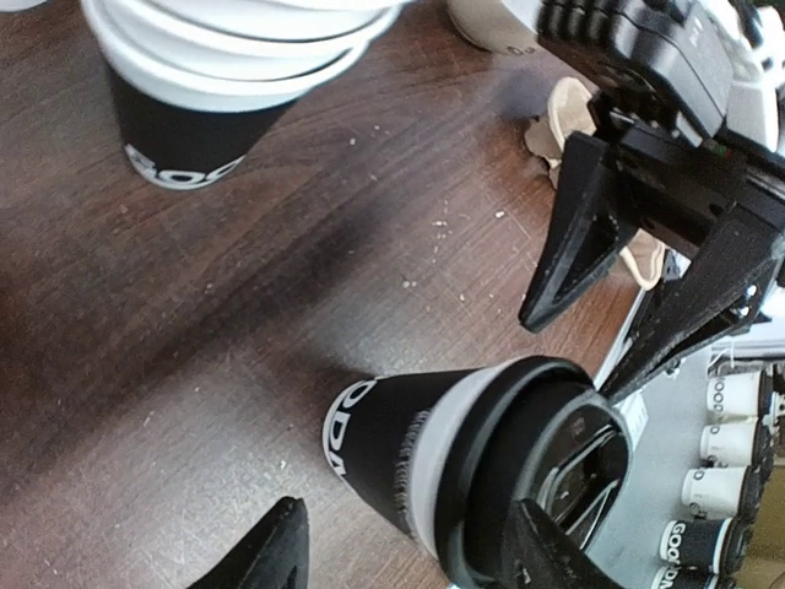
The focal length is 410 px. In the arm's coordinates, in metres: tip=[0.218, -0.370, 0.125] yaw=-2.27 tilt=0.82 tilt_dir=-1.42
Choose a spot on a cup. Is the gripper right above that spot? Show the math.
Cup: at (439, 450)
Where the gripper would land: (271, 444)
Offset right in the picture ≈ 0.018 m
Offset up in the picture ≈ 0.014 m
Picture right, in the arm's axes = (cos(yaw), sin(yaw)) = (cos(-2.27), sin(-2.27)) = (-0.644, -0.765)
Picture up, in the arm's axes = (-sin(yaw), cos(yaw)) = (0.765, -0.644)
Move = offset right · picture right + offset up · picture up = 0.018 · (-0.644, -0.765) + 0.014 · (0.765, -0.644) = (-0.001, -0.023) m
Target = tip + move = (0.218, -0.370) + (-0.001, -0.023) = (0.217, -0.393) m
Distance to move = √((-0.001)² + (-0.023)²) = 0.023 m
Lined up (within 0.02 m)? 0.023 ≥ 0.02, so no
